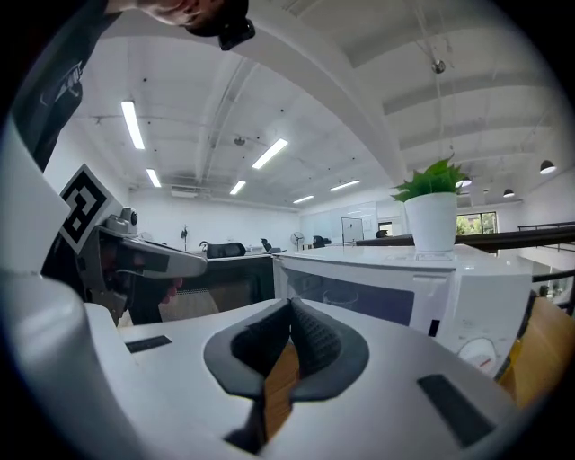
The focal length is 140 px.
Guess how far point 232,214 is from the lens. 605 cm
I'd like the distance from the camera to point 290,119. 274 cm
closer one? point 329,153 / point 362,225 point 329,153
